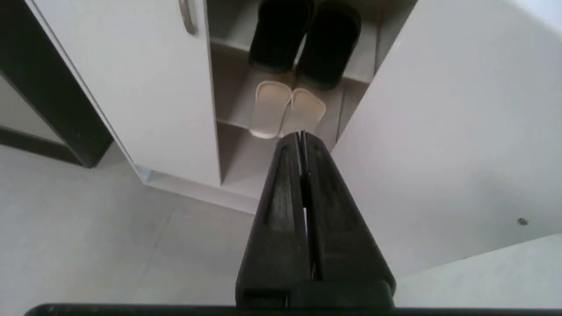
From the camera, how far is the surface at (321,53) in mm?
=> 520
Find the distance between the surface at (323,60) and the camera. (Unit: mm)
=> 520
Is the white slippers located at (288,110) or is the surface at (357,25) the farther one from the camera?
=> white slippers located at (288,110)
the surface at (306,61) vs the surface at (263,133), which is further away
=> surface at (263,133)
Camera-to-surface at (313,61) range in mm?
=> 522
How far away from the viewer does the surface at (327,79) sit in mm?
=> 518
